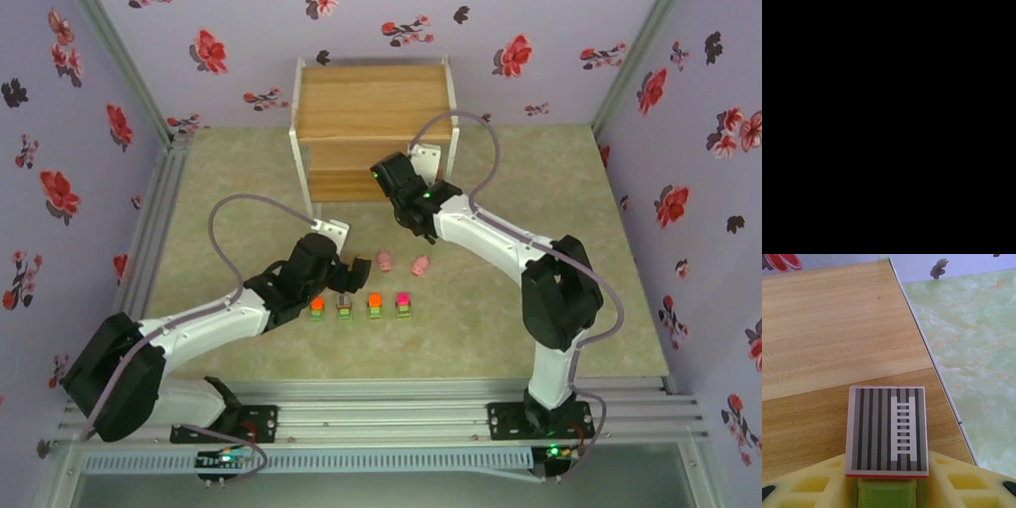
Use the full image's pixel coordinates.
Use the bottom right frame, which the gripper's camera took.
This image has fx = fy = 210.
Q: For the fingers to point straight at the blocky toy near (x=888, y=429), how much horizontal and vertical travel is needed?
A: Just 0.00 m to the left and 0.03 m up.
